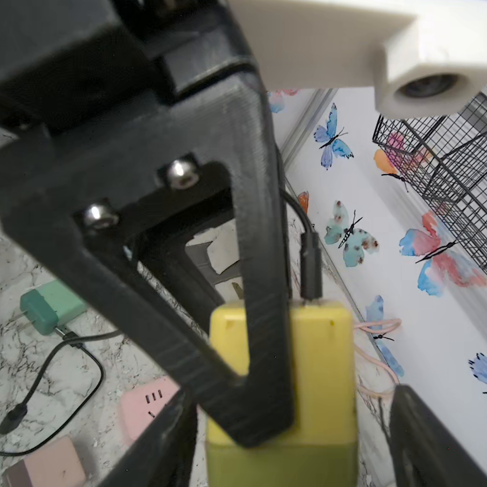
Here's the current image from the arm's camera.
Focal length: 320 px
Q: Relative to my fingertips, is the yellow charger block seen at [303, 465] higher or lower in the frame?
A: lower
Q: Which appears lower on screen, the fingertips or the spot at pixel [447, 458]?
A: the spot at pixel [447, 458]
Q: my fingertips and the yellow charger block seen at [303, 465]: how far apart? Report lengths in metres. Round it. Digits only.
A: 0.02
